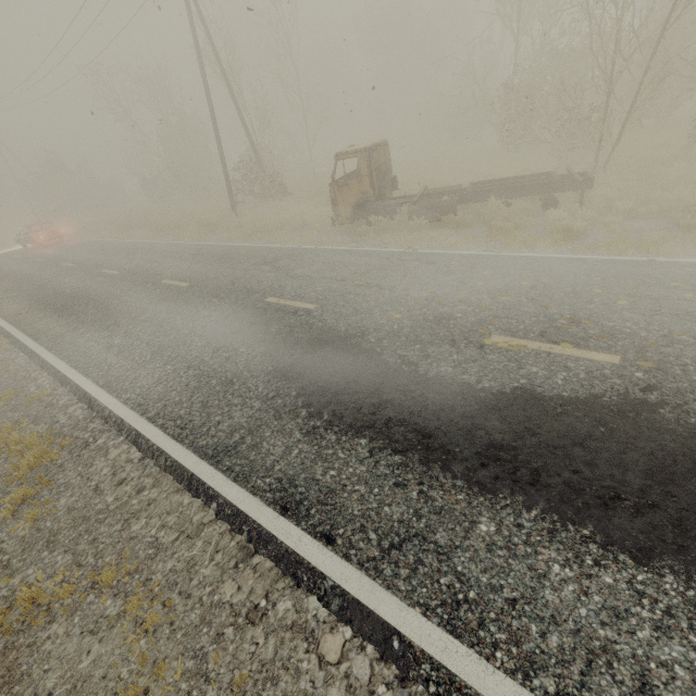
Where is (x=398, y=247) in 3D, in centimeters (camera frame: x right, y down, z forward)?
(146, -290, 1004)

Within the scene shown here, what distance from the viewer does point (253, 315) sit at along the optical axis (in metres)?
7.32

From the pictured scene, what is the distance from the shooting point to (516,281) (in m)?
6.46

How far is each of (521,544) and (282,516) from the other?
2142mm

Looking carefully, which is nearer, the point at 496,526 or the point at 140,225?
the point at 496,526

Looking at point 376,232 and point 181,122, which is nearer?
point 376,232

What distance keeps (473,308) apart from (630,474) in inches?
132

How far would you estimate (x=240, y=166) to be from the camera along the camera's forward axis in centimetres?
2062

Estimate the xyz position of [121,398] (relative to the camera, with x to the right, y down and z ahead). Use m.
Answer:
(-3.79, 0.85, 5.82)

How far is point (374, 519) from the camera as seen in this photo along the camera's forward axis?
3201 mm

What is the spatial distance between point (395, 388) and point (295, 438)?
4.65 ft

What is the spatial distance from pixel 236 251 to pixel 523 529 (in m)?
12.1

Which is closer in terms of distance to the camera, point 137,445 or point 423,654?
point 423,654

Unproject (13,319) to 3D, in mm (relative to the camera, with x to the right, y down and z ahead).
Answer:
(-10465, -902, 10891)

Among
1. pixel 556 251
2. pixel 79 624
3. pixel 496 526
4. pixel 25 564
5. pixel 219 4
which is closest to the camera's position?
pixel 496 526

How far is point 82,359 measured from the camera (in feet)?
24.2

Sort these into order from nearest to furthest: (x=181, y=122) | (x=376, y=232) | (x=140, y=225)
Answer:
(x=376, y=232) → (x=140, y=225) → (x=181, y=122)

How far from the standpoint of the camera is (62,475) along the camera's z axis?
188 inches

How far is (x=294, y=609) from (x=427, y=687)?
113cm

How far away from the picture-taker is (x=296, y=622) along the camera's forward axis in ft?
9.15

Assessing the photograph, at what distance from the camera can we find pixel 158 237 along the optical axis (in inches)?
741

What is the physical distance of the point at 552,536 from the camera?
2766 mm

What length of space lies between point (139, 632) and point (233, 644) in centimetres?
89
